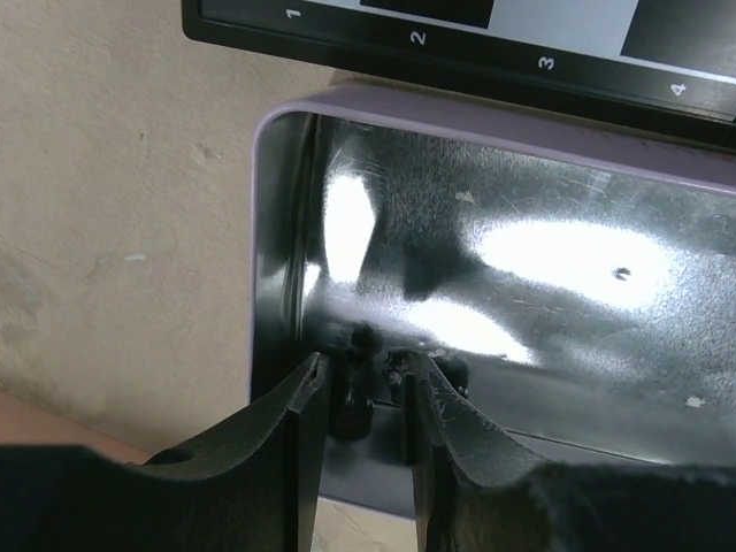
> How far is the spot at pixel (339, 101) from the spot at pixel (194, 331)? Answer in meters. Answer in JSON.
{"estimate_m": 0.125}
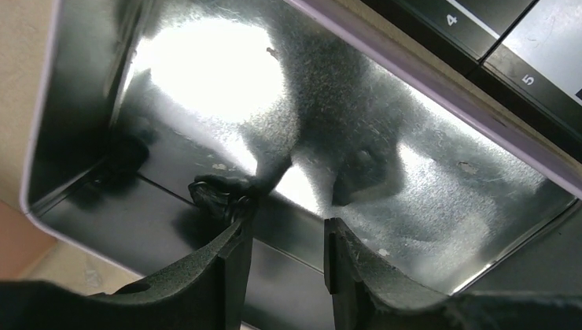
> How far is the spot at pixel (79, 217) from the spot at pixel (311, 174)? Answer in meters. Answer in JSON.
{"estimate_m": 0.095}
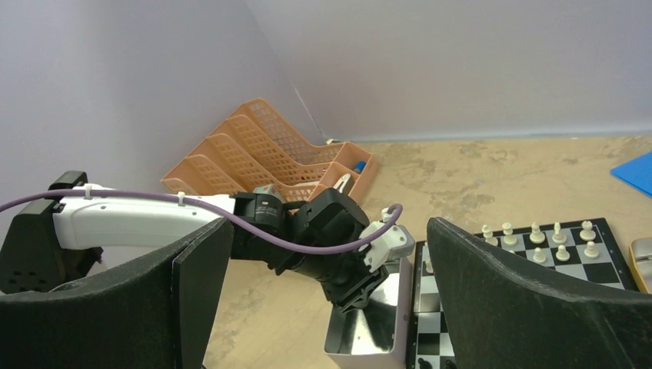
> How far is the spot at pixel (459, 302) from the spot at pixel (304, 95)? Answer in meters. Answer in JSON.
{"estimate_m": 1.017}
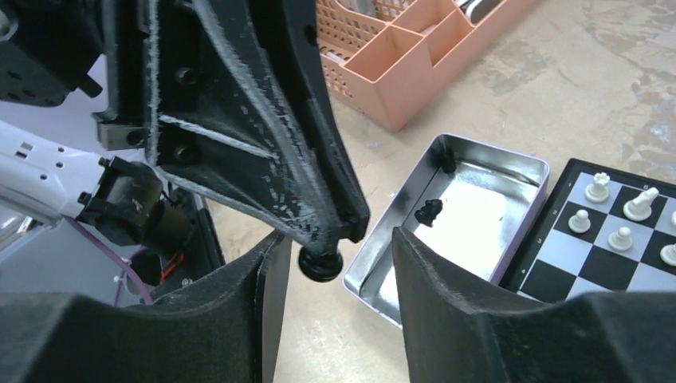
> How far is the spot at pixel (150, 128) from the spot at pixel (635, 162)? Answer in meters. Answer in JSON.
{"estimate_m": 0.395}
